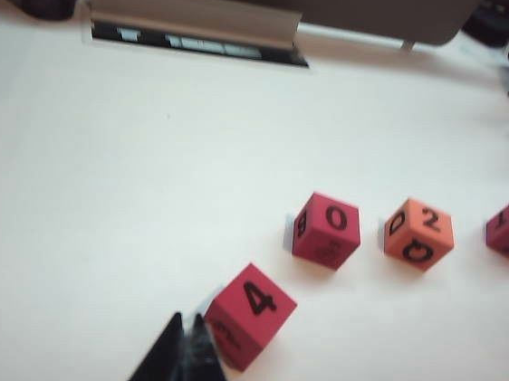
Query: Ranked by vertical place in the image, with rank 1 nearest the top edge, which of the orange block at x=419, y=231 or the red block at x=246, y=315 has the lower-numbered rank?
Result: the orange block
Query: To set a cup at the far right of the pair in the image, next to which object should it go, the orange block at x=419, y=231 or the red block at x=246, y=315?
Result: the orange block
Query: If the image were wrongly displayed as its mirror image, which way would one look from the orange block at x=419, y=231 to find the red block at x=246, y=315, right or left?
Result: right
